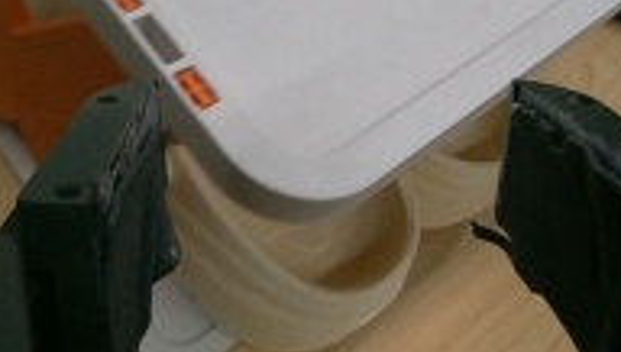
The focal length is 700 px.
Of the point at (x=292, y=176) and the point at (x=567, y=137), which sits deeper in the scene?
the point at (x=292, y=176)
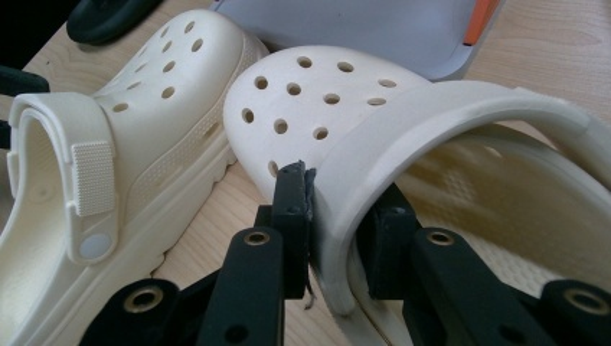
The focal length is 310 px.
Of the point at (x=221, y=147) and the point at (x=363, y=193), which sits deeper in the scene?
the point at (x=221, y=147)
